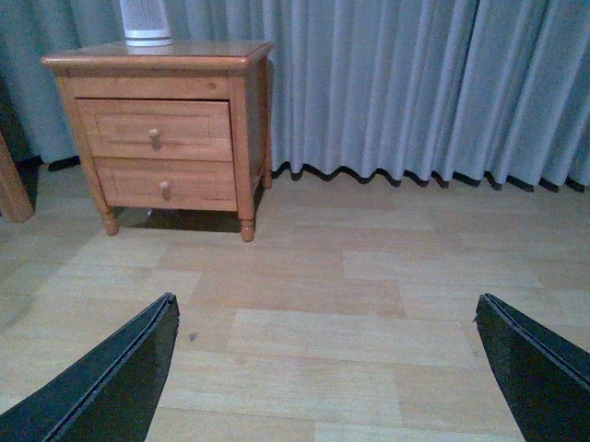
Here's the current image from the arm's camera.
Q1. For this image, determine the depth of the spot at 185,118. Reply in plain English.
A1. From the viewpoint of this photo, the spot at 185,118 is 84.3 cm away.

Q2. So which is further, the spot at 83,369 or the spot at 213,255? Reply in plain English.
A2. In this photo, of the spot at 83,369 and the spot at 213,255, the more distant one is the spot at 213,255.

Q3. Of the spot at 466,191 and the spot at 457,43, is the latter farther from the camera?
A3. No.

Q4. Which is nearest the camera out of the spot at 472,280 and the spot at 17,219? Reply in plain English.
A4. The spot at 472,280 and the spot at 17,219 differ in depth, and the closer of them is the spot at 472,280.

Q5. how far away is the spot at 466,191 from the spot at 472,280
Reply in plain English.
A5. Taking depth into account, the spot at 472,280 and the spot at 466,191 are 50.5 cm apart.

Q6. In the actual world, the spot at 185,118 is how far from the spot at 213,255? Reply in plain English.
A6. In the real scene, the spot at 185,118 and the spot at 213,255 are separated by 38.0 cm, point to point.

